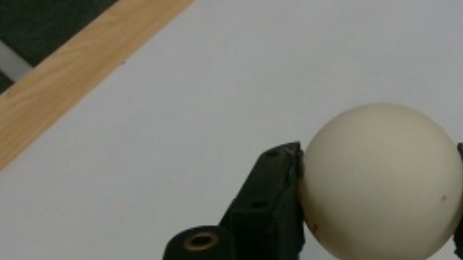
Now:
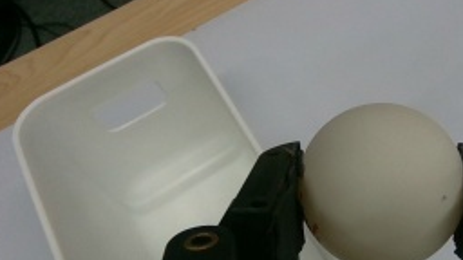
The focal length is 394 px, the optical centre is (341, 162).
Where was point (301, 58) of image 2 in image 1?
[44, 253]
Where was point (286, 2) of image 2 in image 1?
[24, 182]
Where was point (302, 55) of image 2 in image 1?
[46, 248]
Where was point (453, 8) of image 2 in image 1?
[211, 137]
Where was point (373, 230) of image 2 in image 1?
moved
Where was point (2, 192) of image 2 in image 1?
out of view
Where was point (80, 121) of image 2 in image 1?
out of view
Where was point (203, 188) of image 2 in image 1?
out of view
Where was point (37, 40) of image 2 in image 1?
out of view
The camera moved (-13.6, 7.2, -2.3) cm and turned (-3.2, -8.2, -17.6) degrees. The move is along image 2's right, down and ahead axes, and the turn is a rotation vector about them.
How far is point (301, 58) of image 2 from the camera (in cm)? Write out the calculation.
In image 1: (44, 253)
Lens distortion: small
Corrected for the turn = (44, 253) rotated by (3.2, 8.2, 17.6) degrees = (116, 147)
Parallax in x = 116 − 301 = -185 px
Pixels from centre = 116 − 341 = -225 px
Depth = (focal length × move right − pixels from centre × move ahead) ÷ parallax = (394 × (-13.6) − (-225) × (-2.3)) ÷ (-185) = (-5358.4 − 517.5) ÷ (-185) = -5875.9 ÷ (-185) = 31.8 cm
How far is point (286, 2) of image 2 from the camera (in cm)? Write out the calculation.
In image 1: (24, 182)
Lens distortion: too large to triangulate
Depth ≈ 34.2 cm
